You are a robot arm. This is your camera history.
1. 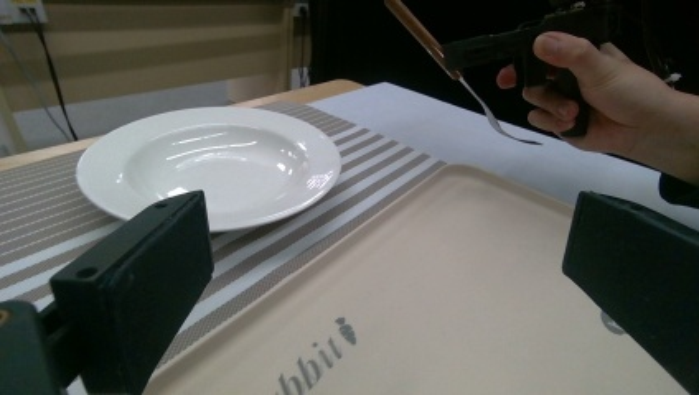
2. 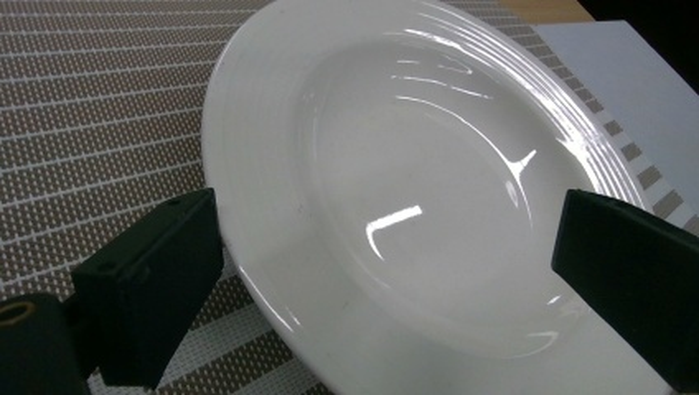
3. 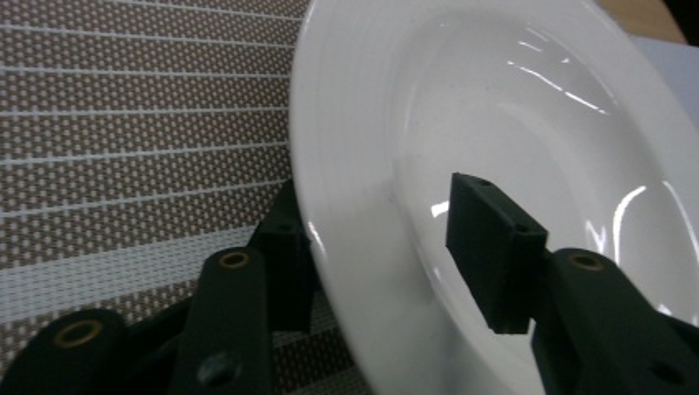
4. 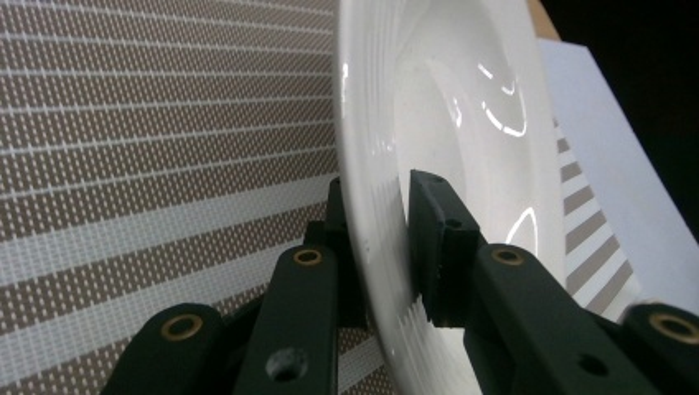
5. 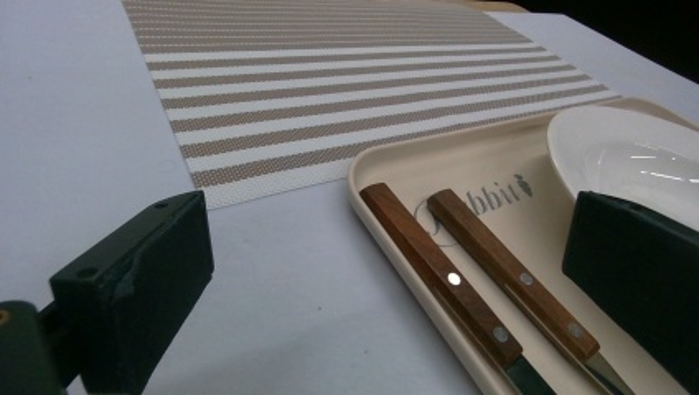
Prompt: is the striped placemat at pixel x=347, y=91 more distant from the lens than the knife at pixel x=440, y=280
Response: yes

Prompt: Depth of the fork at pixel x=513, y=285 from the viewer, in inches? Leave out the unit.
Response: 6.4

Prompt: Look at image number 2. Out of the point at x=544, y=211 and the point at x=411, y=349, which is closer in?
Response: point at x=411, y=349

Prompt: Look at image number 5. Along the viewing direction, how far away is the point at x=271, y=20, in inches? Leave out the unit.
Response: 13.1

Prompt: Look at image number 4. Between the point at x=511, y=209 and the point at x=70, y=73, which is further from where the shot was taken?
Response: point at x=511, y=209

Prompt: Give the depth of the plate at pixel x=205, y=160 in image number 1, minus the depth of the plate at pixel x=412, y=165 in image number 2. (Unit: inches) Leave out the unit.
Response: 7.0

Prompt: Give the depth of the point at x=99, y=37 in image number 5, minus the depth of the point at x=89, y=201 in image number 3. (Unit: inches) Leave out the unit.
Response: 6.3

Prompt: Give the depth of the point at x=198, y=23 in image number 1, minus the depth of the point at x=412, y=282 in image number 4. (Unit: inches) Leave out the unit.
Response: 56.0

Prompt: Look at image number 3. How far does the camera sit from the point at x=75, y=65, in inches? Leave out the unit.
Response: 3.8

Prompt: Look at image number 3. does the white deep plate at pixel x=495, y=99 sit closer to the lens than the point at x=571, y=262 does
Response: no

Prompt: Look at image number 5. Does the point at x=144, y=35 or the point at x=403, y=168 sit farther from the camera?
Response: point at x=144, y=35

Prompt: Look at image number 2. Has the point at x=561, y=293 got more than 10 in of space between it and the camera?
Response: no

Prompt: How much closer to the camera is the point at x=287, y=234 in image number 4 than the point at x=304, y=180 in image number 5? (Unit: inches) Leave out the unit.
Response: 2.4

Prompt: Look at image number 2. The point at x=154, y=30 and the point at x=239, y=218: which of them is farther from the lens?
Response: point at x=154, y=30

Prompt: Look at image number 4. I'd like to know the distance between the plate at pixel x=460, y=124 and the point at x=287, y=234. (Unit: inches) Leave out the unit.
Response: 4.3

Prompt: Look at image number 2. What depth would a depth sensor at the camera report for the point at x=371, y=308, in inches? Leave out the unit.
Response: 4.4

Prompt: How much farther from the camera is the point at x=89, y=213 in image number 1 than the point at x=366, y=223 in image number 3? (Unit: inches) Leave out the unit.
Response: 7.9

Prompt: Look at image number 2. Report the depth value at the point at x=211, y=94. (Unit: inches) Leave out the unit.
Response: 4.5

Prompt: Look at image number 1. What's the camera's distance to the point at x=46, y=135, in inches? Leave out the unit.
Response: 61.3

